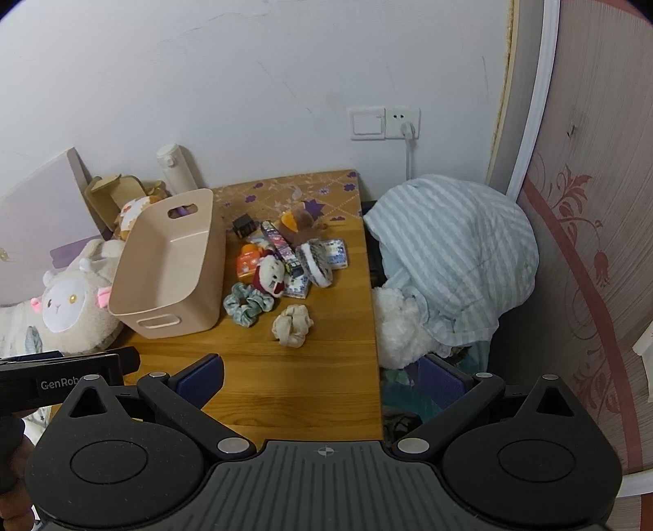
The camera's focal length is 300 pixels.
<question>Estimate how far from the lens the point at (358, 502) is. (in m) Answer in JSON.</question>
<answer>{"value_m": 0.041}</answer>
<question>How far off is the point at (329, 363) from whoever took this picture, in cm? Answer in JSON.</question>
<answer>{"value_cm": 43.1}</answer>
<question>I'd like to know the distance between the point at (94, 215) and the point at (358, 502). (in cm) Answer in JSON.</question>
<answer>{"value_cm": 92.9}</answer>
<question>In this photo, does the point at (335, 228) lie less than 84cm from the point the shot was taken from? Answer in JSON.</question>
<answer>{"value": true}</answer>
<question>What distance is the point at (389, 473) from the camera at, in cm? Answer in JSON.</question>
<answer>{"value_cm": 4.8}</answer>
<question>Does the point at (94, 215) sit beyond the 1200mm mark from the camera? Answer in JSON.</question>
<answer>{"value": false}</answer>
